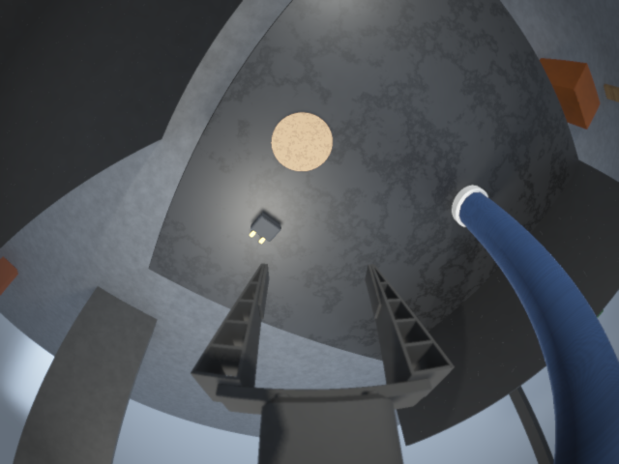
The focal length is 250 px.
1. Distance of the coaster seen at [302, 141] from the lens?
38.5 cm
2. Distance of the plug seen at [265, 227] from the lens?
44.7 cm
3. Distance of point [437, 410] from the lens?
51.5 cm
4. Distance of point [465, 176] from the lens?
43.4 cm
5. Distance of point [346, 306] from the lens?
59.7 cm
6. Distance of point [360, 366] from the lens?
214.9 cm
